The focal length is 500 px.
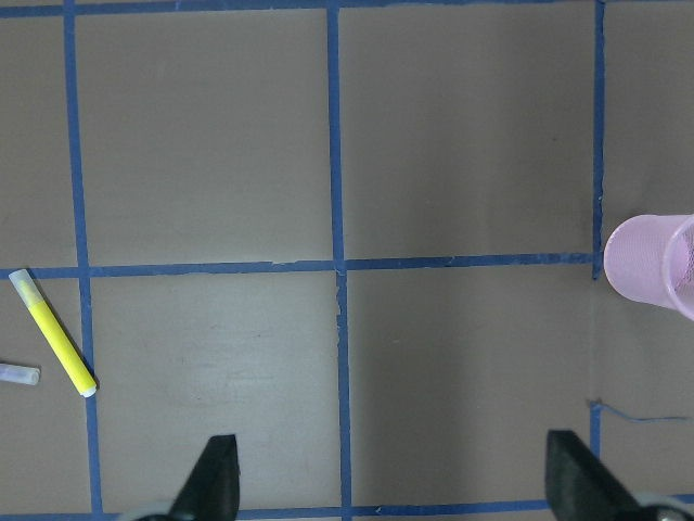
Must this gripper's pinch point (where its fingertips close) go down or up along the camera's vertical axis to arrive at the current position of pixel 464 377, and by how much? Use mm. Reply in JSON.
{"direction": "down", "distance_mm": 54}

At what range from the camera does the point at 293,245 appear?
469 mm

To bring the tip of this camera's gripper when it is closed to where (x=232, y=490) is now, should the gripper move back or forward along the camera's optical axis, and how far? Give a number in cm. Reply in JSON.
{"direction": "back", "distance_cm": 2.1}

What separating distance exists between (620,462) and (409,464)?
20.6 centimetres

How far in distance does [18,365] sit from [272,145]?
31.8 centimetres

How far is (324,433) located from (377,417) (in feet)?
0.17

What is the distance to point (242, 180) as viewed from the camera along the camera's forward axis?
464mm

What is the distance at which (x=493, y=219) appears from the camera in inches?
18.45

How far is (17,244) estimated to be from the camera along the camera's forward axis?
0.47 m

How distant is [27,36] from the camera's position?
0.46m

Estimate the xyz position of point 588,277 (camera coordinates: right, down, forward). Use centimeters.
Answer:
(22.3, 1.7, 47.3)

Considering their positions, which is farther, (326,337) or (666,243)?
(326,337)

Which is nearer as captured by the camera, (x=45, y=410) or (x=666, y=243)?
(x=666, y=243)

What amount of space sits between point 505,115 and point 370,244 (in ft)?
0.57

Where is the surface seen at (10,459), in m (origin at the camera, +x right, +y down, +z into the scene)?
(-0.329, 0.193, 0.481)

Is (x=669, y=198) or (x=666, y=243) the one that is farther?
(x=669, y=198)

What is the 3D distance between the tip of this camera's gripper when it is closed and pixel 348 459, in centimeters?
34.8

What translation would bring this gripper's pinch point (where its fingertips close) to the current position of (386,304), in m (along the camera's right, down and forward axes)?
(0.021, -0.016, 0.313)

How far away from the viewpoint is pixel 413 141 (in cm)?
46.4

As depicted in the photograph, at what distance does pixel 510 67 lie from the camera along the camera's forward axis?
46.0 centimetres

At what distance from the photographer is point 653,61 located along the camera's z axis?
0.46 meters

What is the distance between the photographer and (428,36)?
0.46 metres

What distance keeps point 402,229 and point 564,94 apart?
0.634 feet

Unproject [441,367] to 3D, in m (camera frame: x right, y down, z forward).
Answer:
(0.086, 0.103, 0.477)

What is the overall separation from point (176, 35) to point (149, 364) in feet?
1.00
